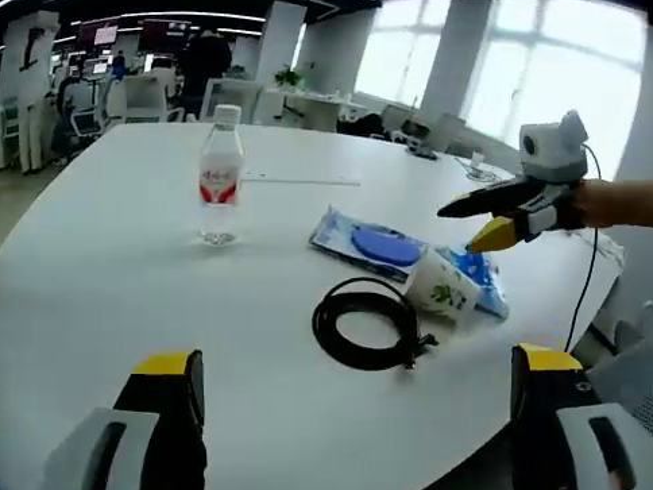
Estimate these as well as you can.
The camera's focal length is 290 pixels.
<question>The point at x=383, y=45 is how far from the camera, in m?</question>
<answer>3.515 m.</answer>
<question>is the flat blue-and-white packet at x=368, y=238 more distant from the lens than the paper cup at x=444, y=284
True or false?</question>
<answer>True.</answer>
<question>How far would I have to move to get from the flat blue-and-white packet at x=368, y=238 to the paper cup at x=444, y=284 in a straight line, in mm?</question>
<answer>164 mm.</answer>
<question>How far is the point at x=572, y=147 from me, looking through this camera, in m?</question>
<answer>0.202 m.</answer>
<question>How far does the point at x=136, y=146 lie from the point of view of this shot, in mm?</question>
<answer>628 mm.</answer>
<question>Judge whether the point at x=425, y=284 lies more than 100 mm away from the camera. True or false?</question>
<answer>True.</answer>
